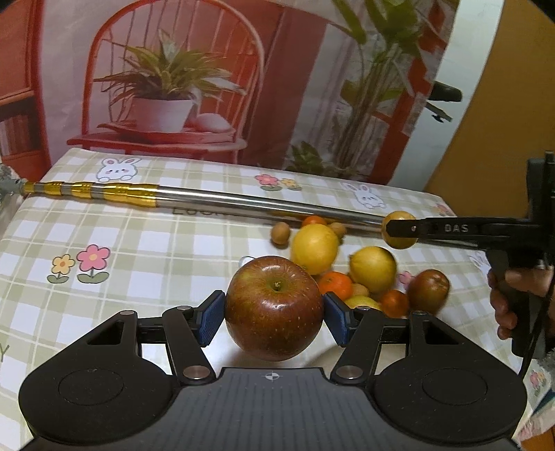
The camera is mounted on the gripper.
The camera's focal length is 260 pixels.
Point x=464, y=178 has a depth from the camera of 56.4 centimetres.
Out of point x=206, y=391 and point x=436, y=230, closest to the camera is point x=206, y=391.
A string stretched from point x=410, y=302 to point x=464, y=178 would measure 52.0 centimetres.
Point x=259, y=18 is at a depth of 40.8 centimetres.
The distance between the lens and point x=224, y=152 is 63.1 centimetres.
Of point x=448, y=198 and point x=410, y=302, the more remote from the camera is point x=448, y=198.
